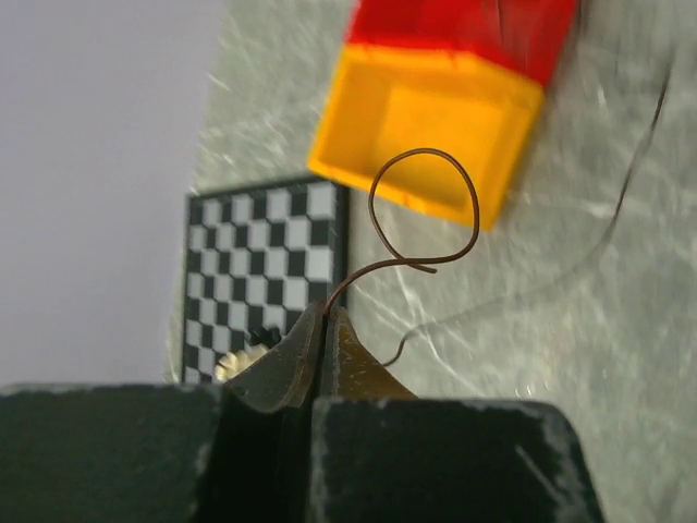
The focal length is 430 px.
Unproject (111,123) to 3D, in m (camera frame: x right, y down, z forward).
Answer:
(-0.330, -0.197, 0.593)

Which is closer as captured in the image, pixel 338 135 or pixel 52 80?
pixel 338 135

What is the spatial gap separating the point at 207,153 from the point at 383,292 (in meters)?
0.40

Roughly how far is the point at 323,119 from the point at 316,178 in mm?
92

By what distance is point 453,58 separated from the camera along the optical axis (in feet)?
1.07

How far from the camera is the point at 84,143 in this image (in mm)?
574

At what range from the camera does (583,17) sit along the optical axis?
0.34 meters

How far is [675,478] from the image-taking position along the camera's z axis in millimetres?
295

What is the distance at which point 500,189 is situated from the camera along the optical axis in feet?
1.14

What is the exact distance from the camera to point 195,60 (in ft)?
2.16

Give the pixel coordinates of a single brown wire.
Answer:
[474,218]

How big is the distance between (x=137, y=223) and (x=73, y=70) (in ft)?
0.72

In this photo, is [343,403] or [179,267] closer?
[343,403]

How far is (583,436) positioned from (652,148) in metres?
0.22

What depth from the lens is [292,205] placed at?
0.52m

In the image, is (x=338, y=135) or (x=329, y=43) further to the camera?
(x=329, y=43)

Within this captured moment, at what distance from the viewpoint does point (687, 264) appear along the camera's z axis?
294 mm

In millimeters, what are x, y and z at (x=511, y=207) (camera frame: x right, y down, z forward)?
(144, -50, 372)
